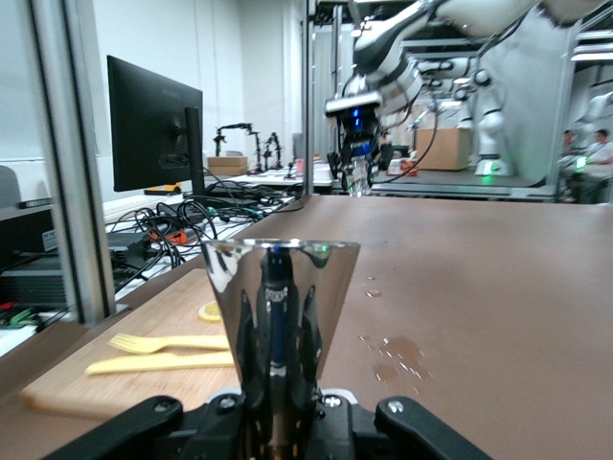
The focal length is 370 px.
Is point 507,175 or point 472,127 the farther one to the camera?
point 472,127

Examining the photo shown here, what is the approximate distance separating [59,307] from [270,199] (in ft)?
3.15

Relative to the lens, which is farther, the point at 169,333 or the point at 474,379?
the point at 169,333

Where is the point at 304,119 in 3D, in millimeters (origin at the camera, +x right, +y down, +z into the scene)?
(-24, -476, 1540)

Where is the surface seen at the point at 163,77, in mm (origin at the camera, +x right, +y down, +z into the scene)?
(-422, -451, 1061)

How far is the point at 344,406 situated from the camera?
0.378 feet

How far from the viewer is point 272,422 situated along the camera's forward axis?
0.332 ft

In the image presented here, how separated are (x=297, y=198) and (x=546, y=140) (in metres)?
1.54

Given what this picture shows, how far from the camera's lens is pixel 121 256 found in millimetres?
627

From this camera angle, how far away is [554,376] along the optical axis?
0.37 metres

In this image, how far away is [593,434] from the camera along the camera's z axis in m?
0.30

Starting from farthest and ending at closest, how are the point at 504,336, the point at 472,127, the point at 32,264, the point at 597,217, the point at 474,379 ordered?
the point at 472,127
the point at 597,217
the point at 32,264
the point at 504,336
the point at 474,379

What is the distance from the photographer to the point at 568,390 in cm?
34.8

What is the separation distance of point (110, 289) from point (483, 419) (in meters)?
0.44

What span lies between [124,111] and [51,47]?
56.5cm

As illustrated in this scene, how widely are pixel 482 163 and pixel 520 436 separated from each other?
2.63 m

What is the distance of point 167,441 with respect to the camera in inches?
4.13

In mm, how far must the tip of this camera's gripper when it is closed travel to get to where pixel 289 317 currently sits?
81

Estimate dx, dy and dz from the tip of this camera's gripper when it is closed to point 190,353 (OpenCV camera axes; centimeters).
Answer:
(-11.0, 5.8, 20.8)

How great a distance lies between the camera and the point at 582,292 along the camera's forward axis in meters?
0.57

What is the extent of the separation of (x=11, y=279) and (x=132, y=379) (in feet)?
1.00

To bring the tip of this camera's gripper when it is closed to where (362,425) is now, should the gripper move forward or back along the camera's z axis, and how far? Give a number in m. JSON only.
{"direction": "back", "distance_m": 0.054}

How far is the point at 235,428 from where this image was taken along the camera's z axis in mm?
102

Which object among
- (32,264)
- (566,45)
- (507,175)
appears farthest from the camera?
(507,175)

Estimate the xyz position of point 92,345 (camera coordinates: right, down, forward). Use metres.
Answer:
(-0.231, 0.118, 0.390)

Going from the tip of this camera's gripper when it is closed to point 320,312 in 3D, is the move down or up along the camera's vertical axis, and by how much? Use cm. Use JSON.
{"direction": "up", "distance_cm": 4.1}
